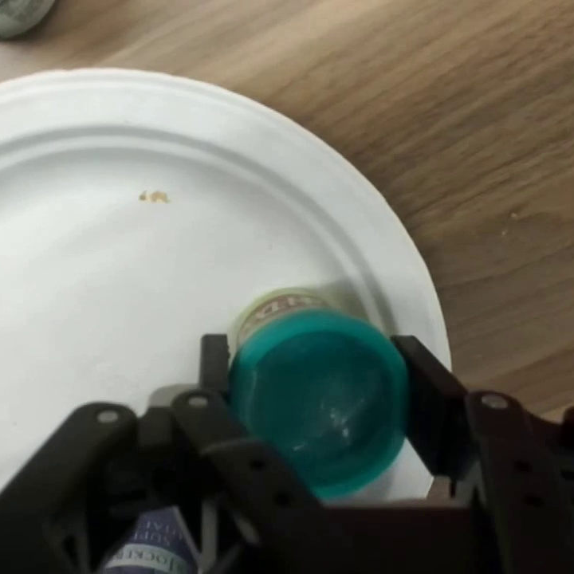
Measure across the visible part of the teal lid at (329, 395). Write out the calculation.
Physical size ~ 4.8 cm
Edge pixels: (260, 328), (395, 458)
Apparent size = sqrt((395 - 260)**2 + (458 - 328)**2) = 187 px
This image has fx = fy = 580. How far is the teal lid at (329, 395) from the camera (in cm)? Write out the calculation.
Distance from the camera = focal length * physical size / apparent size = 580 * 4.8 / 187 = 14.9 cm
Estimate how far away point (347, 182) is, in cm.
17.1
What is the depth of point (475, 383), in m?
0.210
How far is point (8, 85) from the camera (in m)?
0.163
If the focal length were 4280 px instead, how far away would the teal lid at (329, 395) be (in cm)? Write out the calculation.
Distance from the camera = focal length * physical size / apparent size = 4280 * 4.8 / 187 = 109.9 cm
